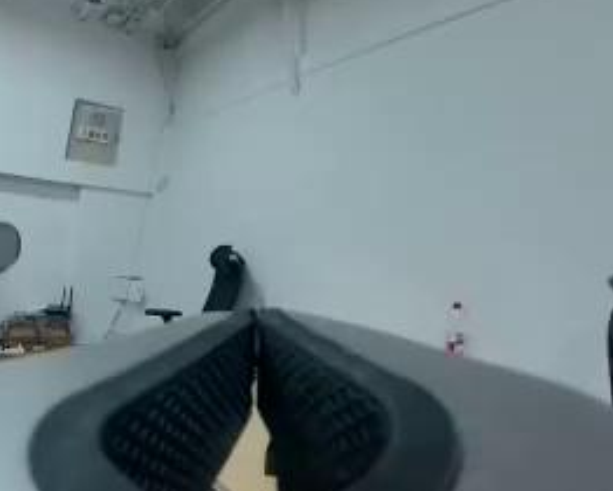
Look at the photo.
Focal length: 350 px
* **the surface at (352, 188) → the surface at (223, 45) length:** 1.871 m.
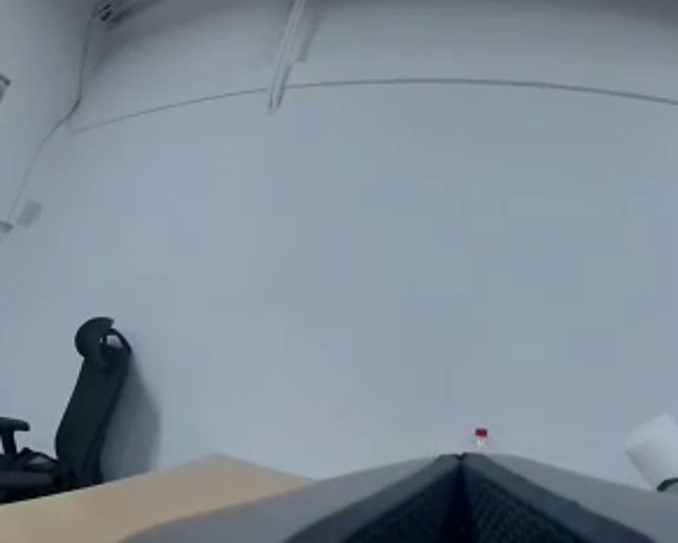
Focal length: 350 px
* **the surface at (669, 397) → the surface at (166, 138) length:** 2.256 m.
